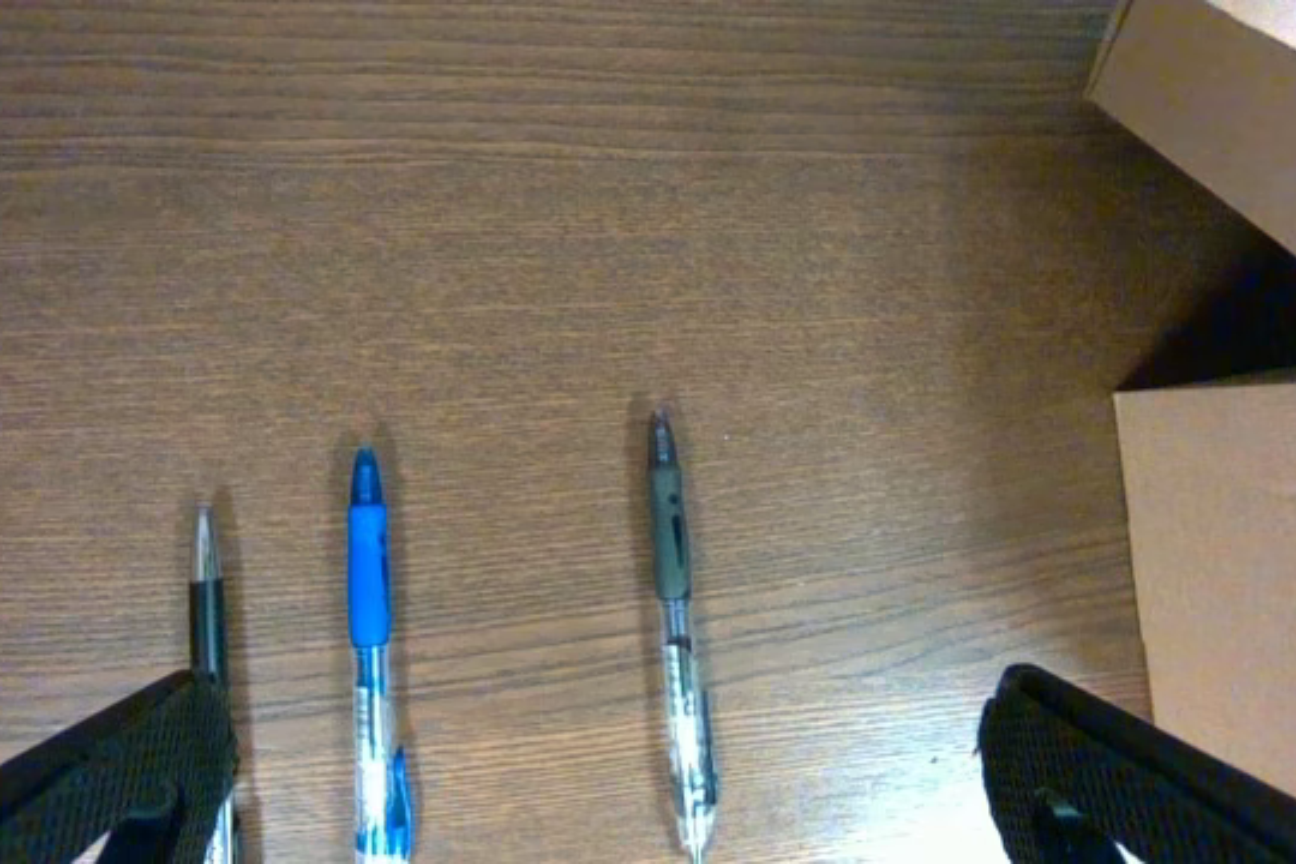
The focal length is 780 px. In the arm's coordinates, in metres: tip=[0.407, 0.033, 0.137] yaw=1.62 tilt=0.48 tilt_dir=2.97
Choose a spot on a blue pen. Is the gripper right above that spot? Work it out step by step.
Blue pen: at (370, 634)
Going straight down, the gripper lands at: (562, 546)
Error right in the picture: about -0.055 m
Error up in the picture: about -0.024 m
Picture right, in the arm's axes = (cos(yaw), sin(yaw)) = (cos(1.62), sin(1.62)) = (-0.049, 0.999)
Picture up, in the arm's axes = (-sin(yaw), cos(yaw)) = (-0.999, -0.049)
Move = error right * picture right + error up * picture up = -0.055 * (-0.049, 0.999) + (-0.024) * (-0.999, -0.049) = (0.027, -0.054) m
Goal = tip + move = (0.407, 0.033) + (0.027, -0.054) = (0.434, -0.021) m
Distance to move = sqrt(0.027^2 + (-0.054)^2) = 0.060 m
Lined up (within 0.02 m)? 0.060 >= 0.02, so no
